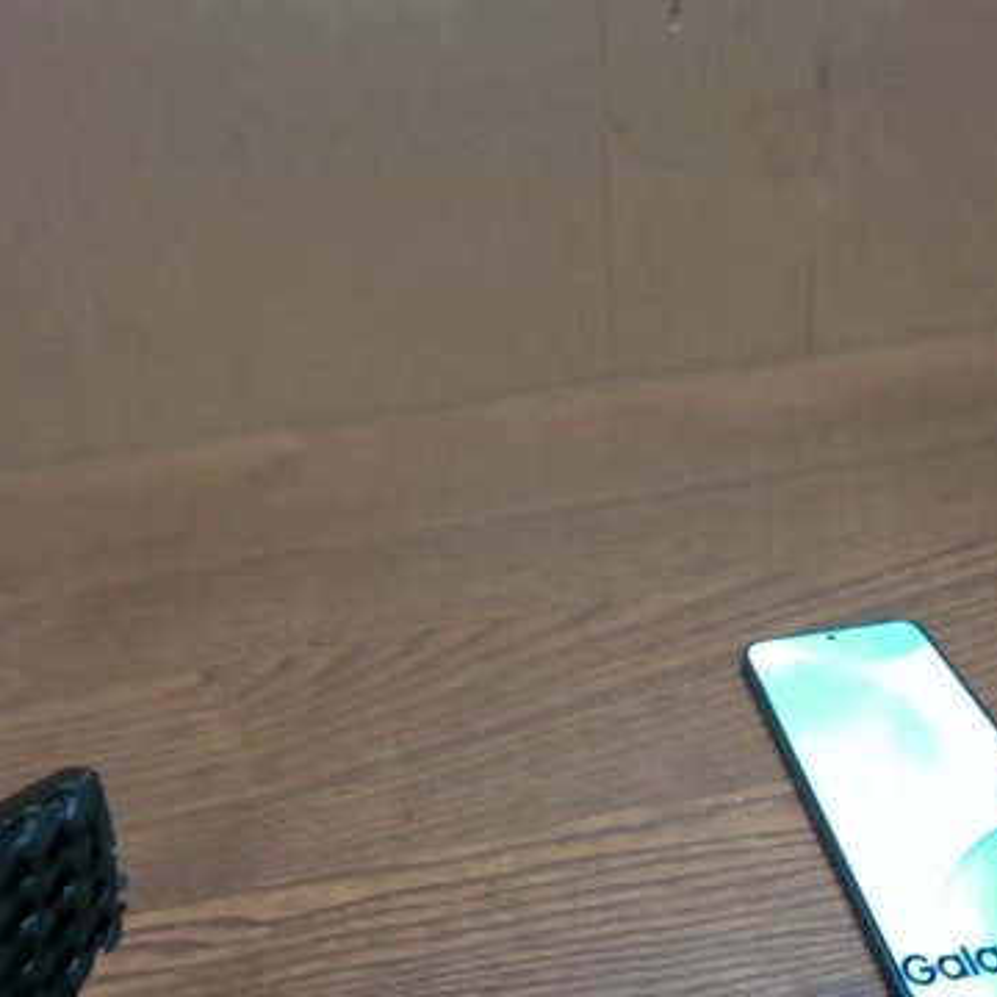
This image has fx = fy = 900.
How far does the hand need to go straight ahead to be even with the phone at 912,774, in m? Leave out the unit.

0.159

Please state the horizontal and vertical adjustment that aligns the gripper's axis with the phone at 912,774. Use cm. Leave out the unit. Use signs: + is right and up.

12.1, -14.2

